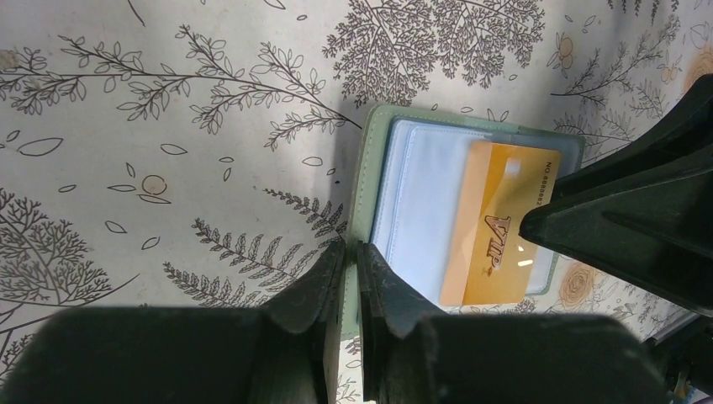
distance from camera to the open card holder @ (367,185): 148 mm
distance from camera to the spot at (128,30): 110 mm
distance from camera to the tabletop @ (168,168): 126 mm
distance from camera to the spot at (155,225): 129 mm
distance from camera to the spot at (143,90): 116 mm
